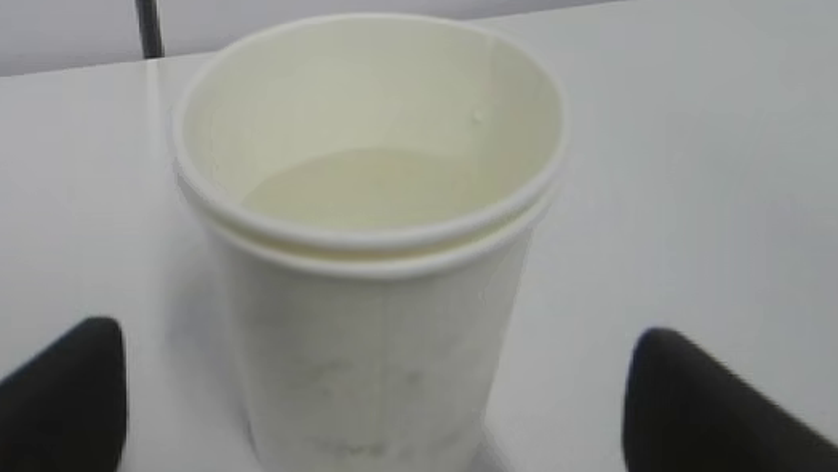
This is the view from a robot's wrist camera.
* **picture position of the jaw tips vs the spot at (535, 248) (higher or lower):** lower
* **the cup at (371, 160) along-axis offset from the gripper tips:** 7.1 centimetres
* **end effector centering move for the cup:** left: 0.2 centimetres; up: 0.5 centimetres
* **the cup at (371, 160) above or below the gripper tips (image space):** above
